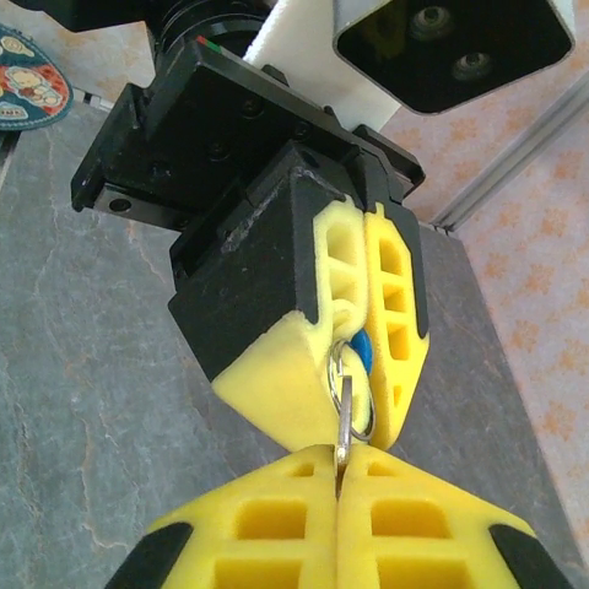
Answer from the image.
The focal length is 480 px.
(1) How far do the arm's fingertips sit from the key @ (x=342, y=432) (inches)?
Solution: 0.4
